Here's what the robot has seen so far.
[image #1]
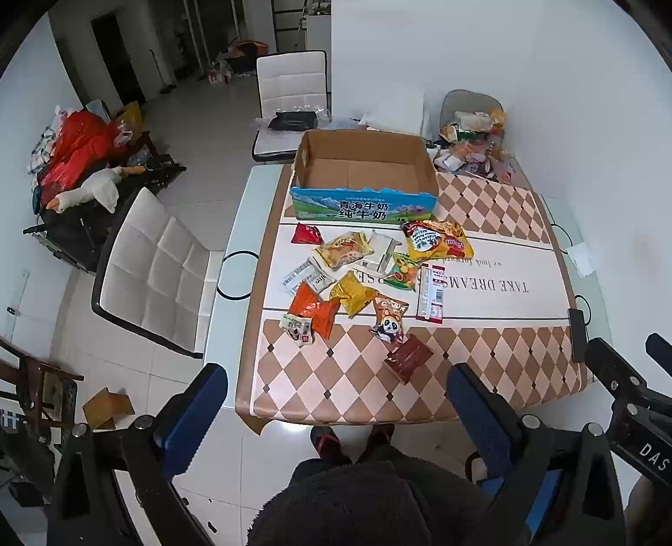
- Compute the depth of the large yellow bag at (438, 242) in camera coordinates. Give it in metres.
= 0.624
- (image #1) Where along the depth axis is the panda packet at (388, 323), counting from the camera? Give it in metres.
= 0.531
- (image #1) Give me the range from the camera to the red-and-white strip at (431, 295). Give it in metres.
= 0.567
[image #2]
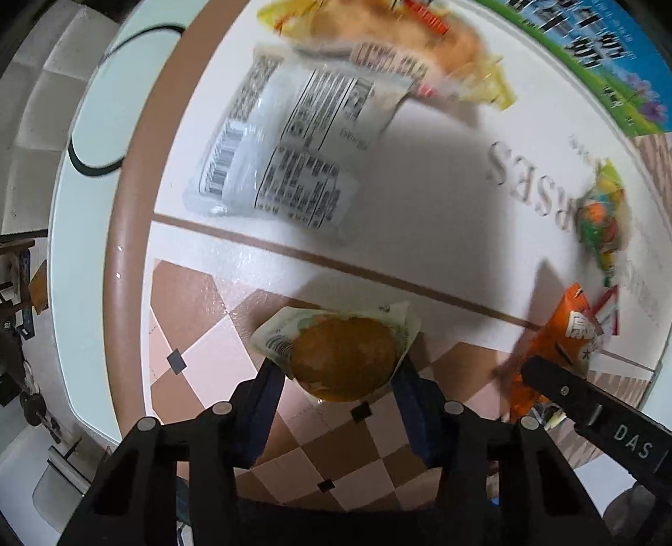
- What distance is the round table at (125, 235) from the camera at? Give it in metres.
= 0.106
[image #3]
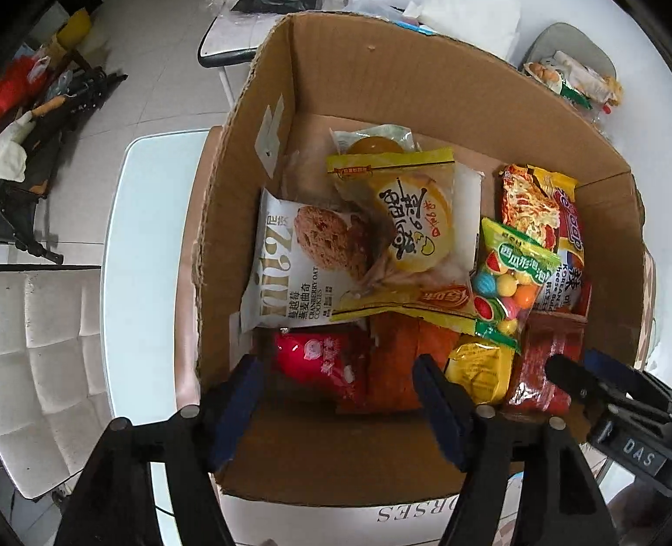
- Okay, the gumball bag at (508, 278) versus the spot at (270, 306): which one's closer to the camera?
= spot at (270, 306)
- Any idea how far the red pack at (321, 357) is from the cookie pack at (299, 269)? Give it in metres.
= 0.054
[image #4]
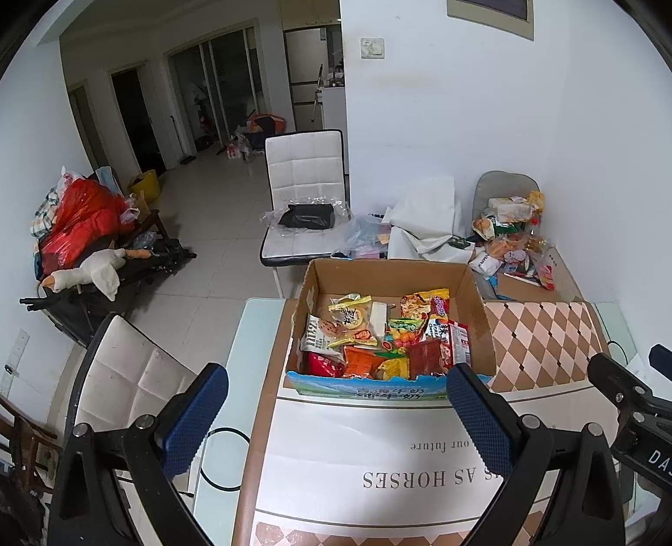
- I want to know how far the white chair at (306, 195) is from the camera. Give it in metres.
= 1.392
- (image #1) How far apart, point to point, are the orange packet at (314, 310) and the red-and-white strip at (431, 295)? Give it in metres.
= 0.259
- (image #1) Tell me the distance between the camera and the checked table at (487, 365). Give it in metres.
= 0.500
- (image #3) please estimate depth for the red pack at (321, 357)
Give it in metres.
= 0.155
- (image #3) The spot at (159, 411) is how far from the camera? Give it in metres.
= 0.187
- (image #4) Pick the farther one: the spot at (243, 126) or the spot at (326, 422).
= spot at (243, 126)
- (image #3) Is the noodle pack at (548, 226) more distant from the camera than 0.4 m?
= No.
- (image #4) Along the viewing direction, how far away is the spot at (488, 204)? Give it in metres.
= 1.081
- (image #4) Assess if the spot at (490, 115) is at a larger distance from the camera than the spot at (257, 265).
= No.
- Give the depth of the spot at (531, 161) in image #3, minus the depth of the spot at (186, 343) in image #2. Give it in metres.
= 0.078
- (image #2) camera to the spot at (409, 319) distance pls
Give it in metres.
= 0.115
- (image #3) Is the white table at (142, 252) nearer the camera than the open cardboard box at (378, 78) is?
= No.
